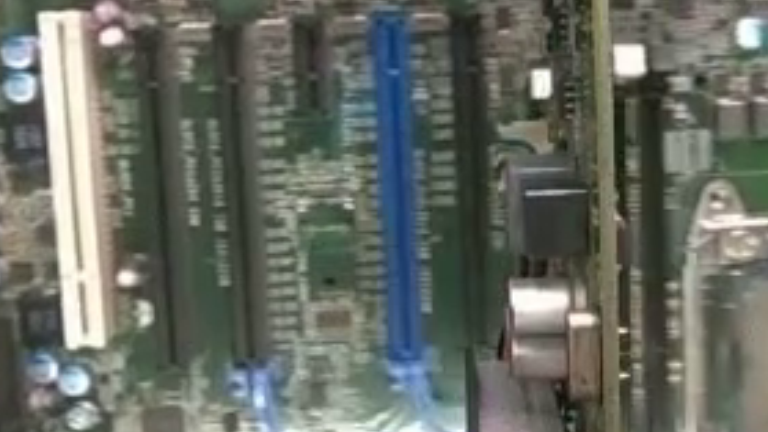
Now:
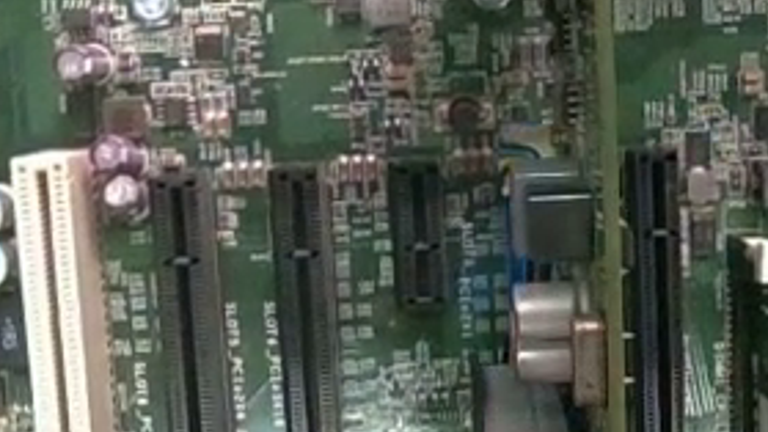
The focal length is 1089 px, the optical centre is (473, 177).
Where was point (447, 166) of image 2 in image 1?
[332, 27]
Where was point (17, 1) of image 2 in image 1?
out of view
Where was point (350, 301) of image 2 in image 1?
[267, 119]
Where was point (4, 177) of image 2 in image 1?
[33, 29]
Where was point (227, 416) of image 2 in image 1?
[183, 197]
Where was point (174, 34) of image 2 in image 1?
out of view
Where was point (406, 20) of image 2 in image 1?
out of view
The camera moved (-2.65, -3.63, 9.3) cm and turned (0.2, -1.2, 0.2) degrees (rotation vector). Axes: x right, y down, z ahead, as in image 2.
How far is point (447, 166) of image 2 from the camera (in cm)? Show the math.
Same point in image 1: (332, 27)
Lens distortion: small
Corrected for the turn = (332, 27) rotated by (-0.2, 1.2, -0.2) degrees = (355, 32)
Disparity in y = 32 - 166 = -134 px
Pixels from centre = 32 - 177 = -145 px
Depth = (focal length * move down - pixels from centre * move ahead) / disparity = (1089 * (-3.63) - (-145) * 9.3) / (-134) = (-3953.07 - (-1348.5)) / (-134) = -2604.57 / (-134) = 19.4 cm
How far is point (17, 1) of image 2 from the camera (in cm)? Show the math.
Same point in image 1: out of view, so can't triangulate
Estimated depth: about 18.6 cm
